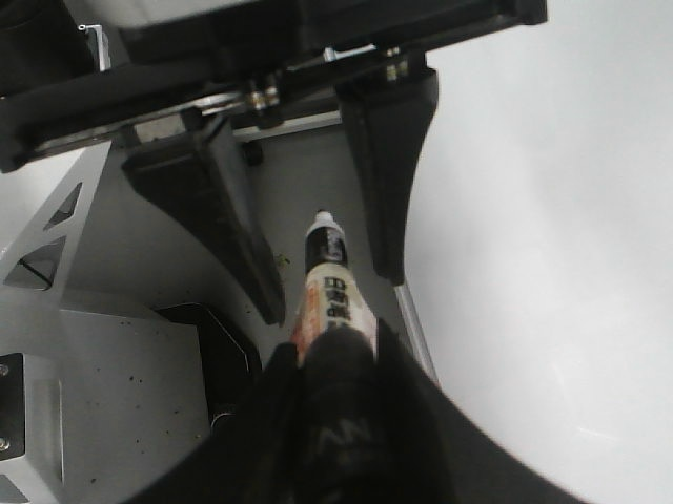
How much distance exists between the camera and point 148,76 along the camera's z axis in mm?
126

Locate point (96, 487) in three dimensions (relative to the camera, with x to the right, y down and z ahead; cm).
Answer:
(-25.6, 26.8, 56.5)

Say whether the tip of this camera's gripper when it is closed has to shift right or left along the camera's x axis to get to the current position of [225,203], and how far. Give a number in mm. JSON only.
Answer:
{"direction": "left", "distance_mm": 35}

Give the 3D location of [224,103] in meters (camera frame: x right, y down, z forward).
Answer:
(-0.029, -0.036, 0.137)

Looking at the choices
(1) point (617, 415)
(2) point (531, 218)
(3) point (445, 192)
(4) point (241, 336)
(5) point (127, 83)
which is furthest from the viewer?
(4) point (241, 336)

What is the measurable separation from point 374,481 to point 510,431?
368 millimetres

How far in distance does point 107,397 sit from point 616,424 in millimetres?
542

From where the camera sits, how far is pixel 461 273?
43.5 centimetres

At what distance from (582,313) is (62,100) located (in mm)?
332

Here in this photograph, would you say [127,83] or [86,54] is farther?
[86,54]

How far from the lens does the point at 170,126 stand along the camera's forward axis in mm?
138

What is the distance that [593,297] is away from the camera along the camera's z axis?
1.128 ft

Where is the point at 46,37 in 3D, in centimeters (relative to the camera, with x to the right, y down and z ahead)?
(-18.4, -13.1, 33.6)

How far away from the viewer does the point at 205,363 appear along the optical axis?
94.7 centimetres

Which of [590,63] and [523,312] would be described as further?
[523,312]

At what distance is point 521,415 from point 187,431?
562 millimetres

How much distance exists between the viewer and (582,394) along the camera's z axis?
34.8cm

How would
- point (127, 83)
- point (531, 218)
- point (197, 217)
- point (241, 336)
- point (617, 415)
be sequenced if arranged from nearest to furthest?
point (127, 83), point (197, 217), point (617, 415), point (531, 218), point (241, 336)

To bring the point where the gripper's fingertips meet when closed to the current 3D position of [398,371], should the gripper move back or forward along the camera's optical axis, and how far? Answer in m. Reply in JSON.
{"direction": "back", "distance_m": 0.020}

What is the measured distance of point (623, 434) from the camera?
0.33 meters

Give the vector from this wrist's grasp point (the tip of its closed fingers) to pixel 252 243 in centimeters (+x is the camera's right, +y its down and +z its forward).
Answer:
(-2.9, -3.1, 4.8)

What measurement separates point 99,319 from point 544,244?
536mm

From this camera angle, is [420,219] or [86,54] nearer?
[86,54]

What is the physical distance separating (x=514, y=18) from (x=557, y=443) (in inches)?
12.58

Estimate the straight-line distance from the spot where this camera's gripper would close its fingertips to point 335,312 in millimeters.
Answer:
22

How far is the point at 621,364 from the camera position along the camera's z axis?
328mm

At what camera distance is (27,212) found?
0.47 meters
